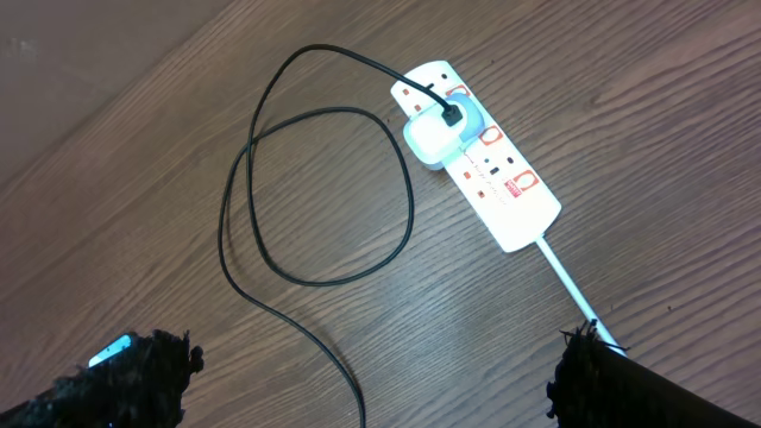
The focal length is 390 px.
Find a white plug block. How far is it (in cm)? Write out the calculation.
Position in the image: (511, 197)
Endpoints: (450, 174), (504, 131)
Size in the image = √((504 - 450)² + (174 - 131)²) = 69 px
Actual size ≈ 6.5 cm
Depth = focal length · actual size / size in the image = 390 · 6.5 / 69 = 36.7 cm
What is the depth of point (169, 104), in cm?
51.5
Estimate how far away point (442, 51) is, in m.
0.417
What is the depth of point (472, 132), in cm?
34.5
